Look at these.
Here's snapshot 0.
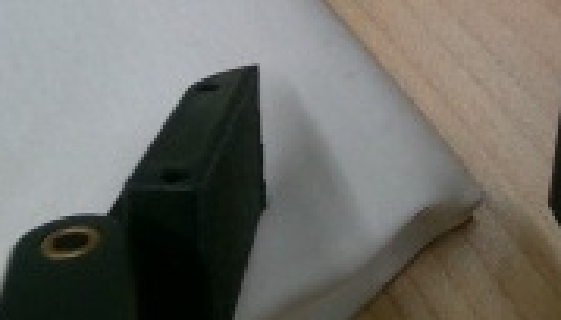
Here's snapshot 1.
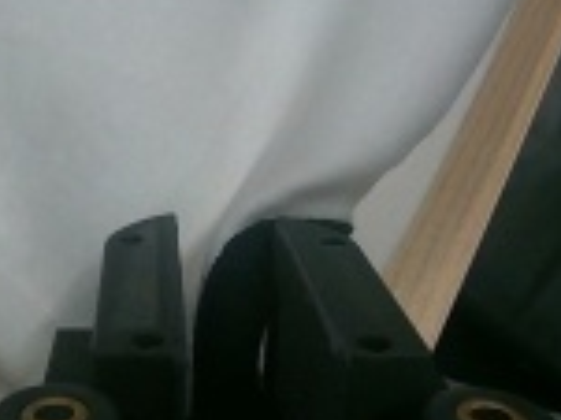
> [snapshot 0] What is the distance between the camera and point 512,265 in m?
0.115
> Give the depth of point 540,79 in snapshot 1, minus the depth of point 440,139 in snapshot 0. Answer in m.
0.062
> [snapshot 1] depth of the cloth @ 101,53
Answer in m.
0.123
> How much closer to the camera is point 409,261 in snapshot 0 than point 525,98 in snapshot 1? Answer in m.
0.062
